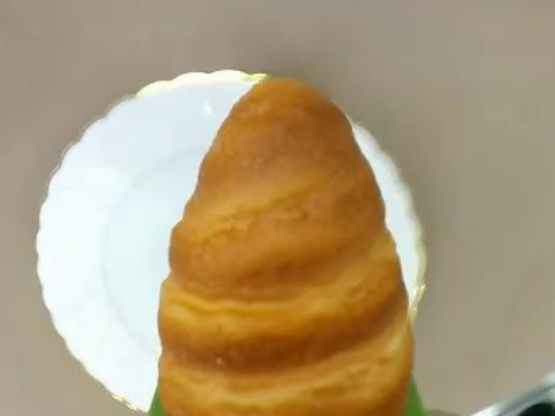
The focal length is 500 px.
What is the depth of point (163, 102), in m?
0.243
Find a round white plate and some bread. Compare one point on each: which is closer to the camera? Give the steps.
Round white plate: pixel (120, 187), depth ≈ 26.5 cm
Bread: pixel (287, 359), depth ≈ 10.4 cm
Compare the depths: 10.4 < 26.5
Closer: bread
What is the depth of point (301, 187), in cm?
10.2
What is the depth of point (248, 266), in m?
0.102
